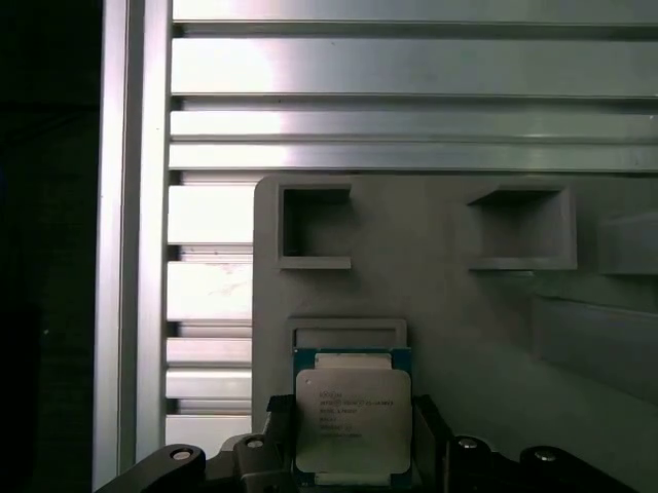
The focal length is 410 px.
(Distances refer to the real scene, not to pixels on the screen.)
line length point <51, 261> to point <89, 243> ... 0.11 m.
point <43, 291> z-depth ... 1.05 m.
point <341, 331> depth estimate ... 0.19 m.
